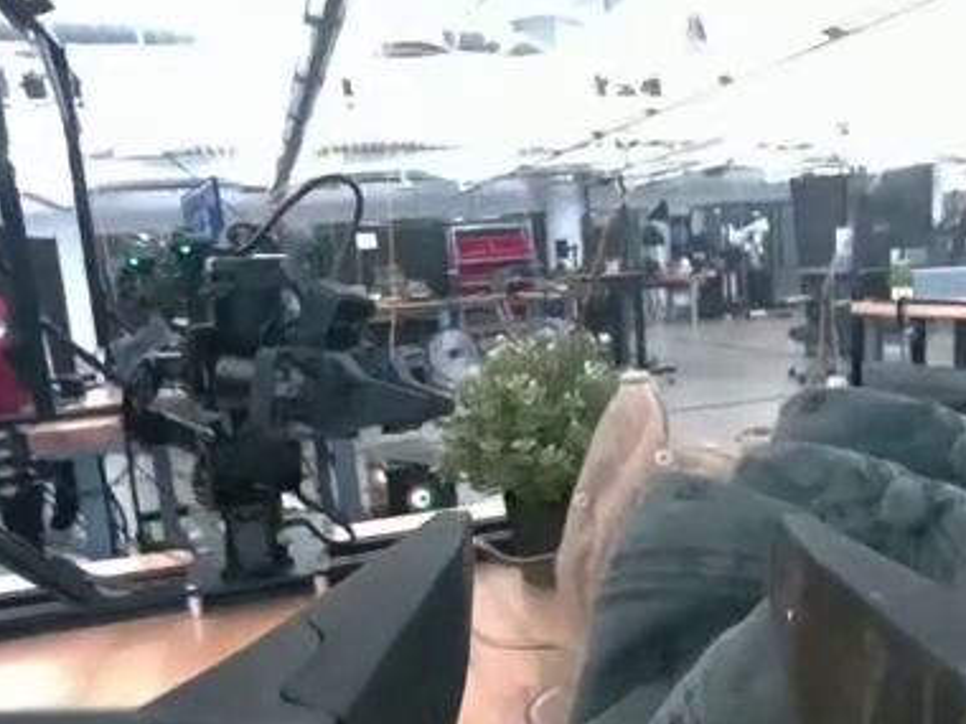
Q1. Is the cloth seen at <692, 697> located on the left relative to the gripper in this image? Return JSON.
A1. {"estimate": false}

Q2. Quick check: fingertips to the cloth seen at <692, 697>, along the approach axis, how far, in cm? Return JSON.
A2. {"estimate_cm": 7.1}

